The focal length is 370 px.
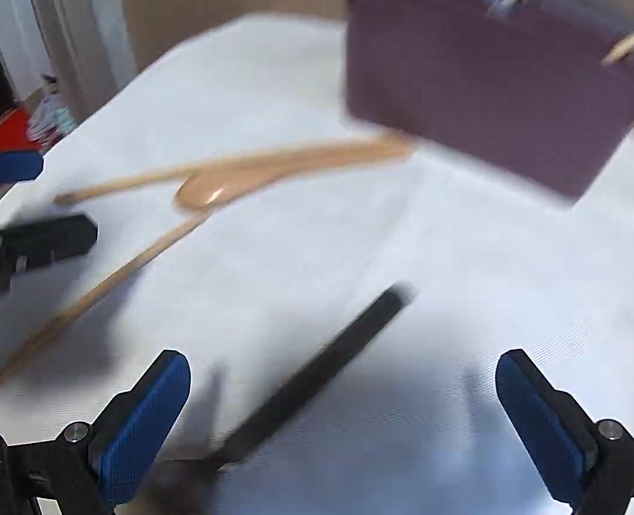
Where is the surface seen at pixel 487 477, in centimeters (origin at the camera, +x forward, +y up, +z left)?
(11.7, -9.1, -6.7)

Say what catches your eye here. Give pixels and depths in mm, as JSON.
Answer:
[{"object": "dark utensil", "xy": [310, 377], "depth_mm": 147}]

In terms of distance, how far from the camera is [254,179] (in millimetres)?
205

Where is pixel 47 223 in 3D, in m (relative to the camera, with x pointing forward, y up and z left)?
(0.111, 0.012, 0.103)

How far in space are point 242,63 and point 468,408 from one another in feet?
1.054

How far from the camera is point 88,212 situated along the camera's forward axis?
8.07 inches

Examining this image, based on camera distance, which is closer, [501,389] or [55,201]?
[501,389]

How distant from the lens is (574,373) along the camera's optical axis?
0.137 m

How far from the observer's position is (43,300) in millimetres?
169

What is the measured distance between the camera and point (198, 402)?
14.2cm

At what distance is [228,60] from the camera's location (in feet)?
1.003

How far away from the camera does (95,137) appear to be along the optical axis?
253 millimetres

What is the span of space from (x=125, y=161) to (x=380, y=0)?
19.7 centimetres

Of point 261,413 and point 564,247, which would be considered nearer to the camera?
point 261,413

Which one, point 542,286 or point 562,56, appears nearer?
point 562,56

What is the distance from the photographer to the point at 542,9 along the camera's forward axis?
16.5cm

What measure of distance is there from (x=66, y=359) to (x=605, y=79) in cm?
30.9
